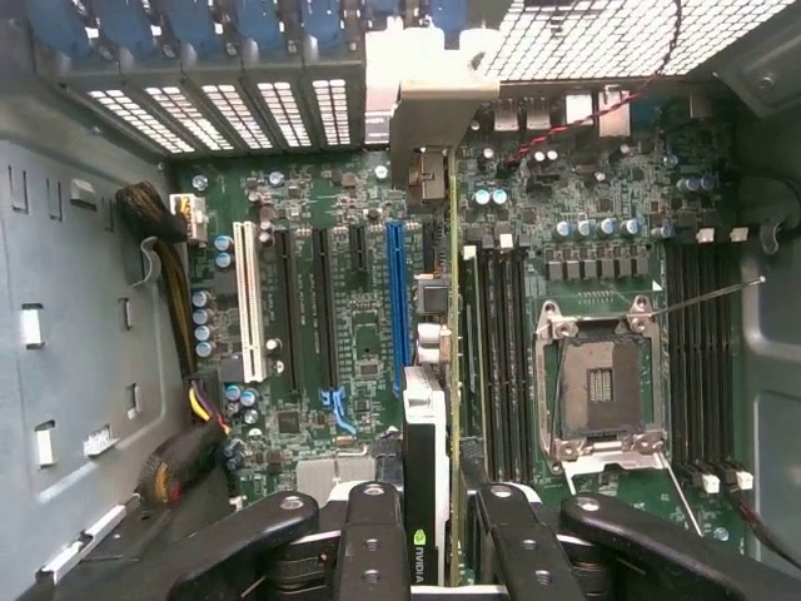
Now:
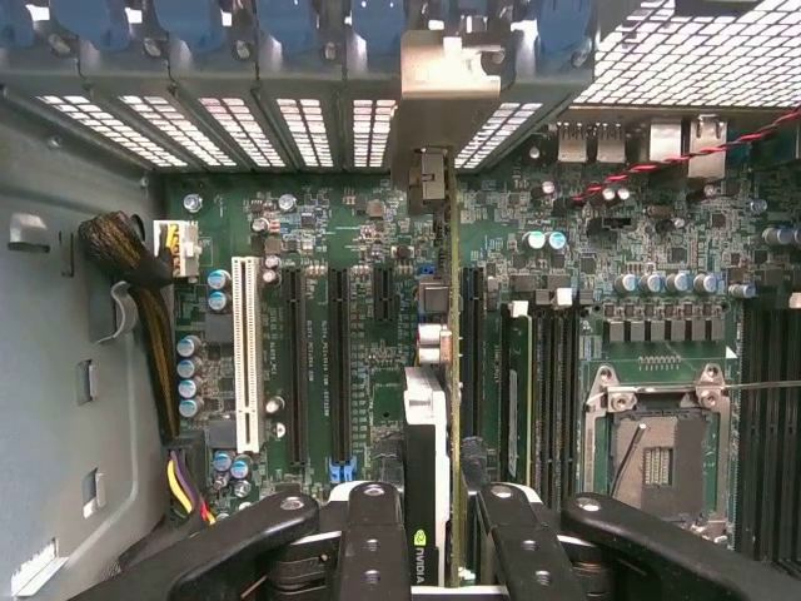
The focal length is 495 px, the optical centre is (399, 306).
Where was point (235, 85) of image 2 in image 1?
[228, 75]
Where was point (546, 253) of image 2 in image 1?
[493, 209]
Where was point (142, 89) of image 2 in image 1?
[161, 82]
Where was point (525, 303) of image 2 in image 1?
[473, 247]
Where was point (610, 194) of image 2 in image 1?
[540, 156]
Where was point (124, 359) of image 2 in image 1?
[152, 305]
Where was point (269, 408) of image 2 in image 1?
[269, 346]
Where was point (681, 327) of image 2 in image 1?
[610, 265]
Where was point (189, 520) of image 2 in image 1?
[209, 422]
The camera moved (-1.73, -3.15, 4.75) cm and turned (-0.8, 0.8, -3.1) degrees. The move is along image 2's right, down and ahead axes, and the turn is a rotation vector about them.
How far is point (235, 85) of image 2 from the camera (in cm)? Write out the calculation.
In image 1: (228, 75)
Lens distortion: small
Without the rotation = (228, 75) rotated by (0.8, -0.8, 3.1) degrees = (232, 56)
Disparity in y = 56 − 85 = -29 px
Pixels from centre = 56 − 306 = -250 px
Depth = (focal length × move down − pixels from centre × move ahead) ÷ disparity = (495 × (-3.15) − (-250) × 4.75) ÷ (-29) = (-1559.25 − (-1187.5)) ÷ (-29) = -371.75 ÷ (-29) = 12.8 cm
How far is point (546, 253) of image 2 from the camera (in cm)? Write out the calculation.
In image 1: (493, 209)
Lens distortion: small
Without the rotation = (493, 209) rotated by (0.8, -0.8, 3.1) degrees = (491, 207)
Disparity in x = 491 − 546 = -55 px
Pixels from centre = 491 − 399 = 92 px
Depth = (focal length × move right − pixels from centre × move ahead) ÷ disparity = (495 × (-1.73) − 92 × 4.75) ÷ (-55) = (-856.35 − 437) ÷ (-55) = -1293.35 ÷ (-55) = 23.5 cm
